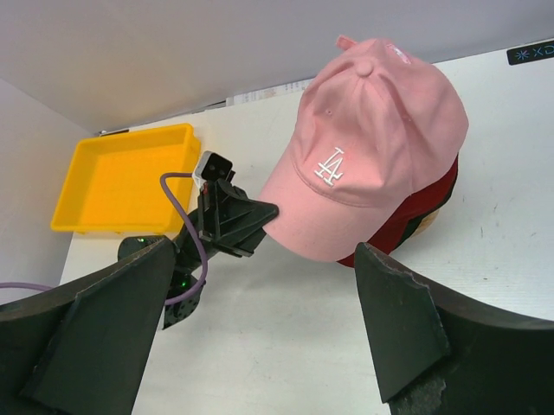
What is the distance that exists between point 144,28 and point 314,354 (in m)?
0.667

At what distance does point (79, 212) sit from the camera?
0.872 metres

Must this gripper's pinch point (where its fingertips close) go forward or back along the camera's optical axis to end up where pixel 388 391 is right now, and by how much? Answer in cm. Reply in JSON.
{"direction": "back", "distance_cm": 4.3}

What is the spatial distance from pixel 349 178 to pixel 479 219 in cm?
29.0

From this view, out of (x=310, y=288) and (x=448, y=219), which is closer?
(x=448, y=219)

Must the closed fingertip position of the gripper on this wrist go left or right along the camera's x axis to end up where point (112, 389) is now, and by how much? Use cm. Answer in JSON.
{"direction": "left", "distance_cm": 4.1}

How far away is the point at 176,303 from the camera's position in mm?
484

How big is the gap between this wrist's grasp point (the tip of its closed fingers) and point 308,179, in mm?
231

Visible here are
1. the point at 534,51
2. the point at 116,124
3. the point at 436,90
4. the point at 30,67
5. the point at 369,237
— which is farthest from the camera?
the point at 116,124

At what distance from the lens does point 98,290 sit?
90mm

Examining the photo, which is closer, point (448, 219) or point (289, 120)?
point (448, 219)

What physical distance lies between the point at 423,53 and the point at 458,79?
9.5 cm

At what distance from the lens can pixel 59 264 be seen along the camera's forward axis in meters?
0.883

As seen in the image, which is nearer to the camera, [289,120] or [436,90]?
[436,90]

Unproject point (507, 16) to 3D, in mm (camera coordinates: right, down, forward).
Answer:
(385, -327, 560)

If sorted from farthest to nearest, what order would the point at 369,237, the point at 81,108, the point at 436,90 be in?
1. the point at 81,108
2. the point at 369,237
3. the point at 436,90

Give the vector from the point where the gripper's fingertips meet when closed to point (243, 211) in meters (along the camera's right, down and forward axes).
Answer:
(-0.036, -0.018, 0.273)

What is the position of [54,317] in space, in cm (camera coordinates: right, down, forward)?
(-4.7, 2.2, 7.1)

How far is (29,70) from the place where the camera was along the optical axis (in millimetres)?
764

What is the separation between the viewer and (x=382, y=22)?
595mm

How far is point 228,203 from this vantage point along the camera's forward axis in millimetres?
446

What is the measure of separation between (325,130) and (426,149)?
0.342ft

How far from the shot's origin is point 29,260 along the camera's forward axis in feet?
2.685

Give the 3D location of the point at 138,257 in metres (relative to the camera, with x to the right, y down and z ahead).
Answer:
(-0.049, 0.016, 0.120)

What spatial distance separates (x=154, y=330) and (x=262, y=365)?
1.600ft

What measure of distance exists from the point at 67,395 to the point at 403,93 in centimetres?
32.9

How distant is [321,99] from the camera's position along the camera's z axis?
13.86 inches
